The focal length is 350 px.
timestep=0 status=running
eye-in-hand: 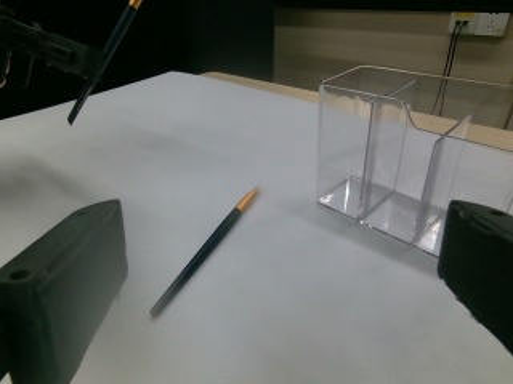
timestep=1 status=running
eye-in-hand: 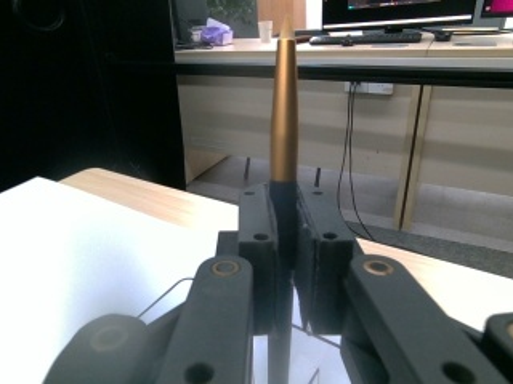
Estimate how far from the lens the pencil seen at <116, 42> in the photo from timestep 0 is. 26.9 cm.
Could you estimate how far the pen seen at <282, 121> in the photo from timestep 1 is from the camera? 9.9 cm.
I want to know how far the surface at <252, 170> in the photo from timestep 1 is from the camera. 212.8 cm.
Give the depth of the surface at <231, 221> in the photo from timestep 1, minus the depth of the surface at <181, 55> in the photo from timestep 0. -89.5 cm.
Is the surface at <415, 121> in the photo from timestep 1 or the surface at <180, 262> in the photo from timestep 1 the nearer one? The surface at <180, 262> in the photo from timestep 1.
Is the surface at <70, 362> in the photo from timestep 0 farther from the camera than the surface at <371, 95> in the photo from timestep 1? No.
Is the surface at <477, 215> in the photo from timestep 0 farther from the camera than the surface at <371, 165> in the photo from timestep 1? No.
